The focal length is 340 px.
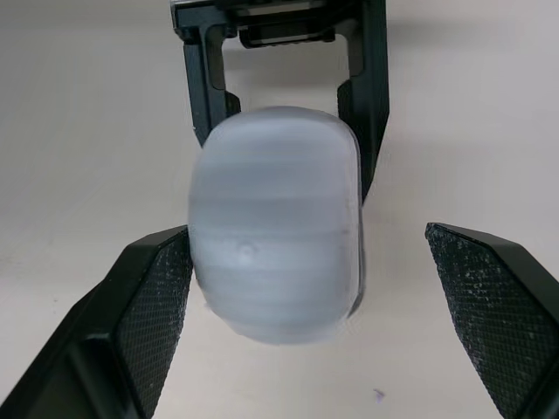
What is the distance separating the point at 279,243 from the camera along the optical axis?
0.08 m

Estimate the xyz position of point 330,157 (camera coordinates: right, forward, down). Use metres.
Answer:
(0.013, 0.089, -0.014)

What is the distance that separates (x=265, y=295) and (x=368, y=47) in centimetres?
9.2

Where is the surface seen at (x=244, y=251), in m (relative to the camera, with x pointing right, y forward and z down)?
(-0.009, 0.082, 0.010)

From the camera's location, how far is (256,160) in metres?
0.09

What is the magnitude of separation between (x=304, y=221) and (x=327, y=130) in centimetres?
2.8

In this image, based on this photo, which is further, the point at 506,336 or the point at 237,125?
the point at 237,125

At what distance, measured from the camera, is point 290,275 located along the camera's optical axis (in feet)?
0.26

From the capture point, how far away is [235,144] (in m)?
0.09

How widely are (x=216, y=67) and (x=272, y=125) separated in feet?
0.18

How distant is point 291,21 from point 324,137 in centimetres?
6.6

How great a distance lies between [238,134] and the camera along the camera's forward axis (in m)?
0.09

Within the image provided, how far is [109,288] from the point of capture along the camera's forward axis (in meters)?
0.06

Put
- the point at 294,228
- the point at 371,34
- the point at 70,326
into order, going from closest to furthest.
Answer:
the point at 70,326
the point at 294,228
the point at 371,34

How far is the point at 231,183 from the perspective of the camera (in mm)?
85

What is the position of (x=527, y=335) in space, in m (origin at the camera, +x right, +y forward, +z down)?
(0.046, 0.062, 0.023)

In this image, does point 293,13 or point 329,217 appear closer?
point 329,217

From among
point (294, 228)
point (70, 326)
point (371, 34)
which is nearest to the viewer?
point (70, 326)

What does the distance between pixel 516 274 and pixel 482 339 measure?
0.02 meters

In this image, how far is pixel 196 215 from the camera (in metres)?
0.09

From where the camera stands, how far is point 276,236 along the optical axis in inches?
3.17
